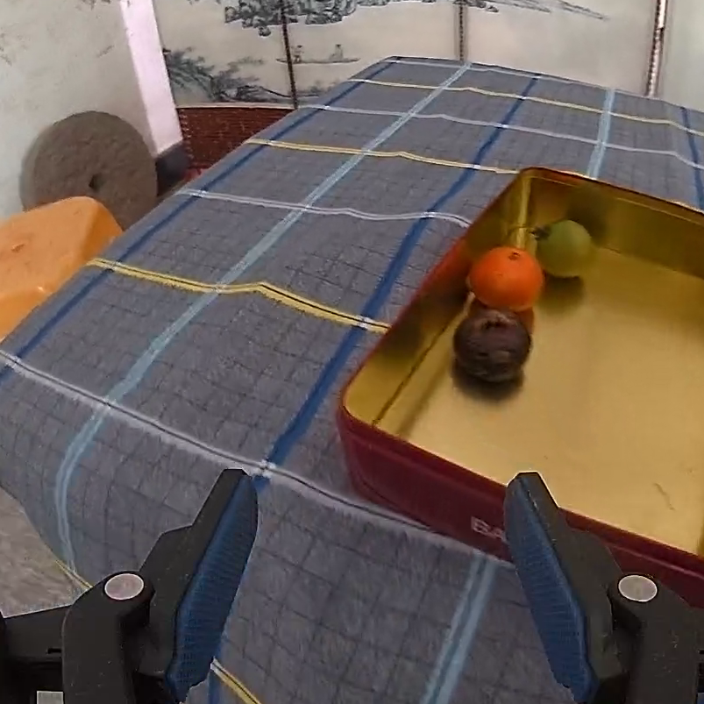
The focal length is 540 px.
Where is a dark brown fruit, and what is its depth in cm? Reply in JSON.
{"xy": [492, 344], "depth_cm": 25.7}
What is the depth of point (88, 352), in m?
0.30
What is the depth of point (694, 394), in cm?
25.1
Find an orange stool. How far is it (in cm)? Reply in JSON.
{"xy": [24, 275], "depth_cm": 67.2}
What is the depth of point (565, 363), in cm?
27.6
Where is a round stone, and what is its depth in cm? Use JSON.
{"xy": [87, 170], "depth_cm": 138.3}
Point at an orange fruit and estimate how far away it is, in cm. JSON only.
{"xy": [505, 275], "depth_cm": 28.4}
